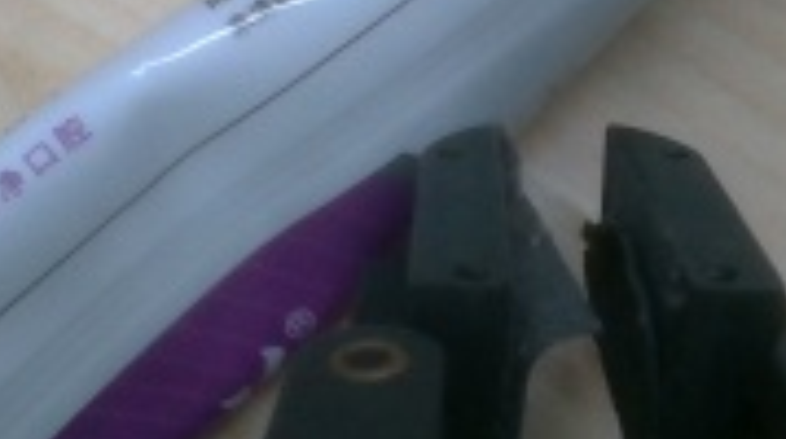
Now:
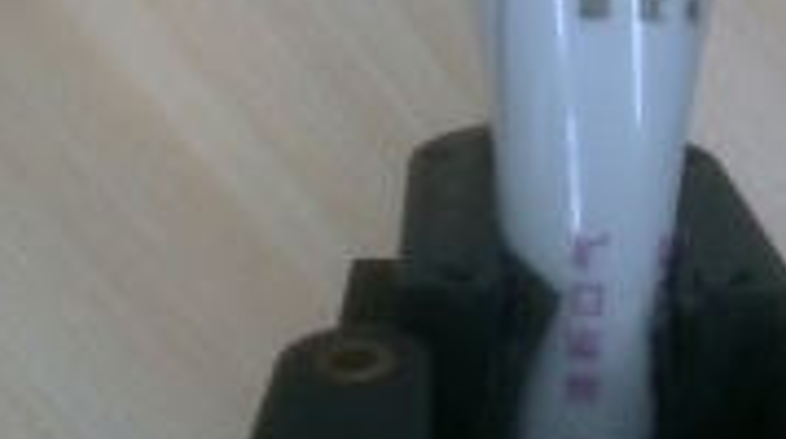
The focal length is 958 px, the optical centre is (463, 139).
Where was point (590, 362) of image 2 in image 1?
moved
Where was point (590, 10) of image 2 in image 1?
moved
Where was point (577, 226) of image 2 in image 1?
moved
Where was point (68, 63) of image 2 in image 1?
out of view
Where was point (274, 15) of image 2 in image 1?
out of view
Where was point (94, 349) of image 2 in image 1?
out of view
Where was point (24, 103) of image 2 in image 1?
out of view
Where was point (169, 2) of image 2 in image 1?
out of view
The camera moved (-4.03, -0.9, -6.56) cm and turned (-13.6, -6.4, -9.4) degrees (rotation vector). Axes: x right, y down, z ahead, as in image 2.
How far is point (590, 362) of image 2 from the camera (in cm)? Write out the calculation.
Same point in image 1: it moved, so can't triangulate
Depth by eye ≈ 7.7 cm
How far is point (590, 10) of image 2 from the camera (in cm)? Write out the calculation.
Same point in image 1: it moved, so can't triangulate
Depth by eye ≈ 7.7 cm
